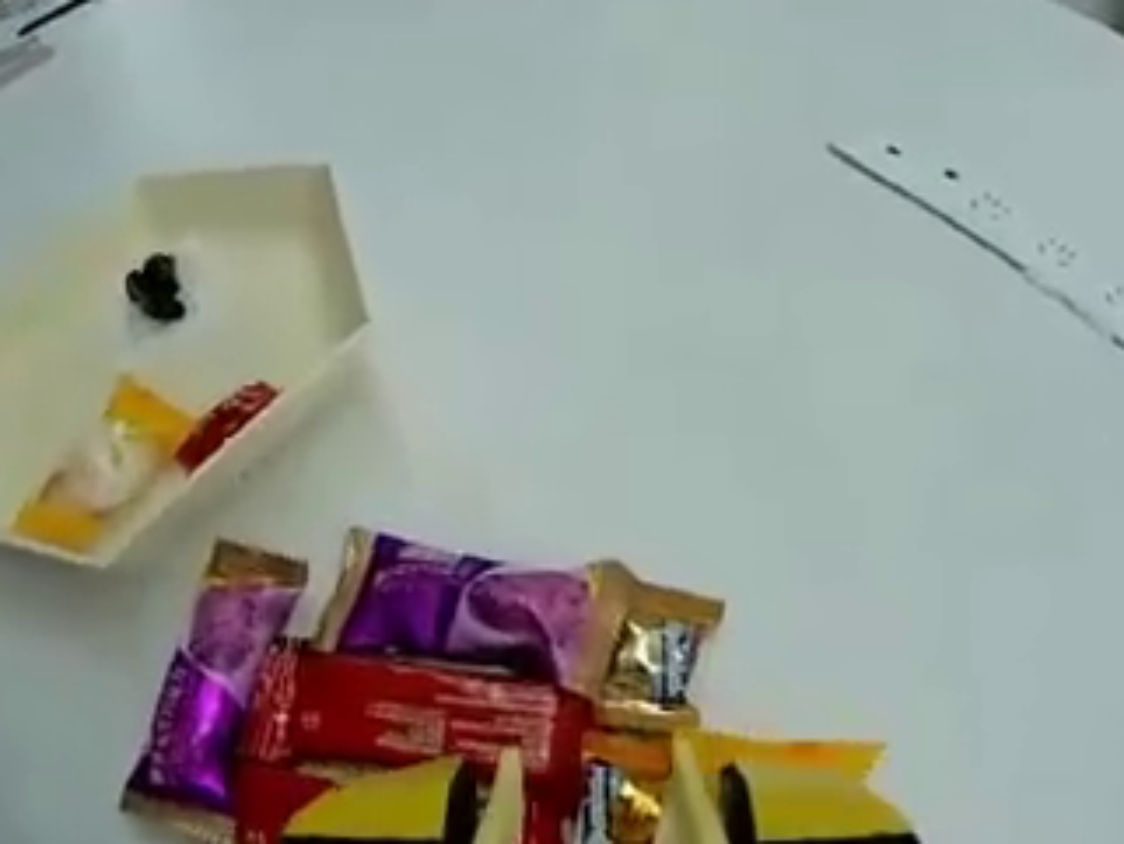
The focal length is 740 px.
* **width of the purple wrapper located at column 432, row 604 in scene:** 2.8 cm
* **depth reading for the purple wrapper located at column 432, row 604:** 18.8 cm
